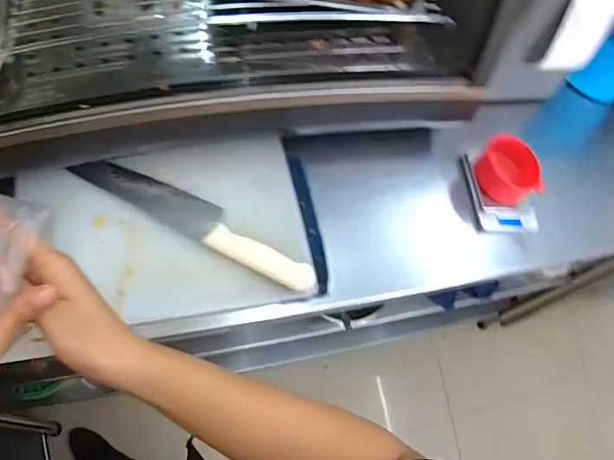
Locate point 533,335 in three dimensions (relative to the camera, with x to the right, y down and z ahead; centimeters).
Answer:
(80.7, 34.8, 173.6)

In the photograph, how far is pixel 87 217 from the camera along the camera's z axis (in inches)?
23.44

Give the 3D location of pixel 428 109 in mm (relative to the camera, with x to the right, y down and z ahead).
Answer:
(170, -167, 713)

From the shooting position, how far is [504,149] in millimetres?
727

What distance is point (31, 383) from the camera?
3.073 ft

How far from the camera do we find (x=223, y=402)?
31.5 centimetres

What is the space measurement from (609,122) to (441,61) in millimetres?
497

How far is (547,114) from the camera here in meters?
0.95

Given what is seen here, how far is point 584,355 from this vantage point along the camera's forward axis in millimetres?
1722

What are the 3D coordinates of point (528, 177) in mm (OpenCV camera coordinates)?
(326, -82, 731)

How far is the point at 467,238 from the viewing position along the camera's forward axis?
4.224ft

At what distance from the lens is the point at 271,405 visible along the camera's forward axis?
325 millimetres

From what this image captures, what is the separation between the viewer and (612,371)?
5.506 feet

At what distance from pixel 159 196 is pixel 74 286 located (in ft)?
1.10
